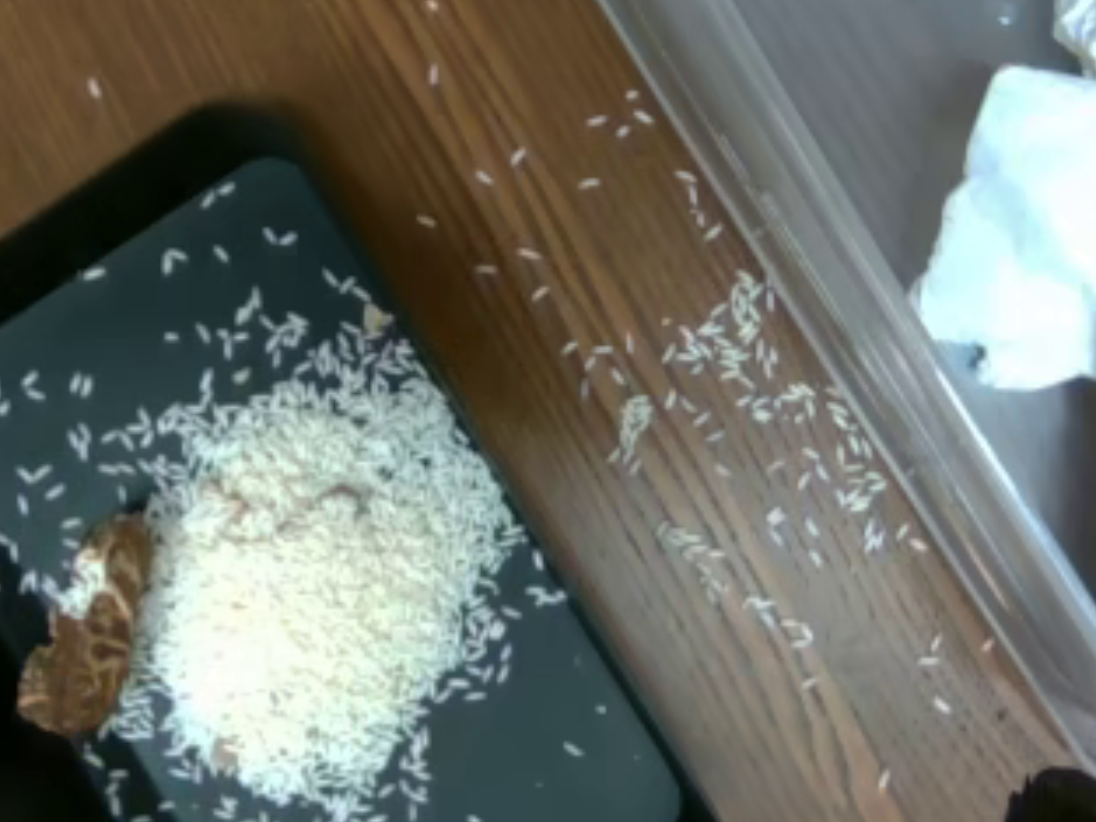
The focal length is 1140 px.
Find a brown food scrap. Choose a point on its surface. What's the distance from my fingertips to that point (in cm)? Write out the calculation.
Where the fingertips would meet: pixel (459, 816), depth ≈ 9.5 cm
Brown food scrap: pixel (71, 673), depth ≈ 34.7 cm
Forward = object depth − fingertip depth = 34.7 − 9.5 = 25.2 cm
Right of the fingertips ≈ -12.1 cm
Down from the fingertips ≈ 4.5 cm
Total distance = √(forward² + right² + down²) = √(25.2² + (-12.1)² + 4.5²) = 28.3 cm
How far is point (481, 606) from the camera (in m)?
0.36
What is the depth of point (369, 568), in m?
0.36
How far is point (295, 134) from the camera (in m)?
0.35
